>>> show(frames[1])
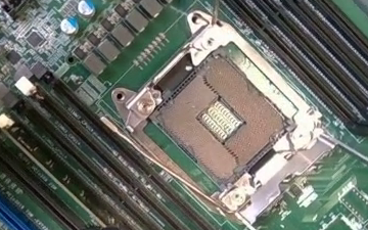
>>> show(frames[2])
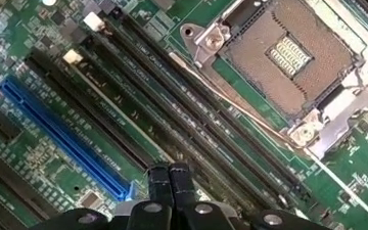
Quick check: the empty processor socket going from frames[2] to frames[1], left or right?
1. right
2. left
2
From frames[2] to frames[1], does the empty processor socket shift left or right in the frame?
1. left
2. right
1
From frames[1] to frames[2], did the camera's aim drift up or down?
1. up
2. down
2
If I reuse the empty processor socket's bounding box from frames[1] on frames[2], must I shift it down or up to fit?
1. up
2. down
1
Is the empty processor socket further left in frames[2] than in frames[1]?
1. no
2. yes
1
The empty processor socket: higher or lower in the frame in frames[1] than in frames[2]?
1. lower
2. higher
1
